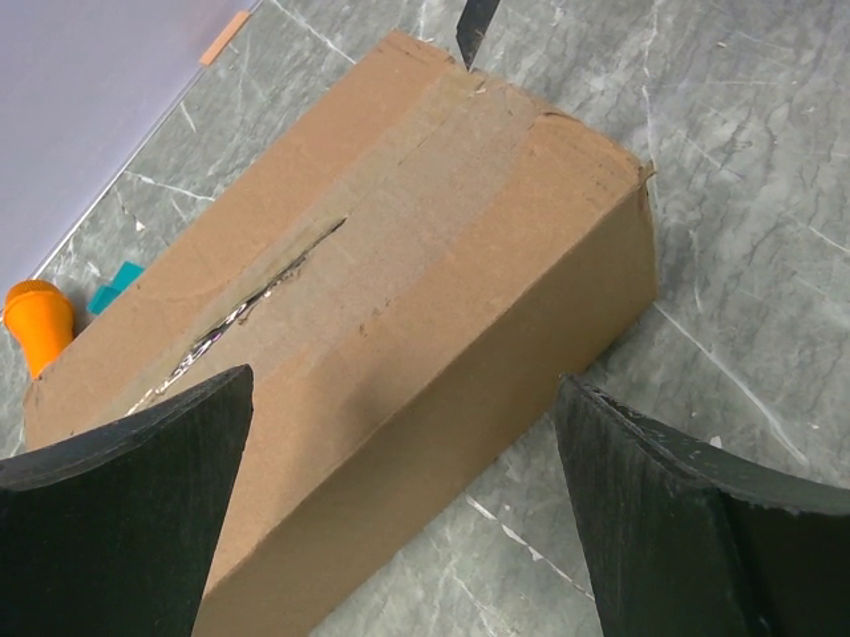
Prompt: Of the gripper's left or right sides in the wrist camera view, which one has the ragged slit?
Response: left

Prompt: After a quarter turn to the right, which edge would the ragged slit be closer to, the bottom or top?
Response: top

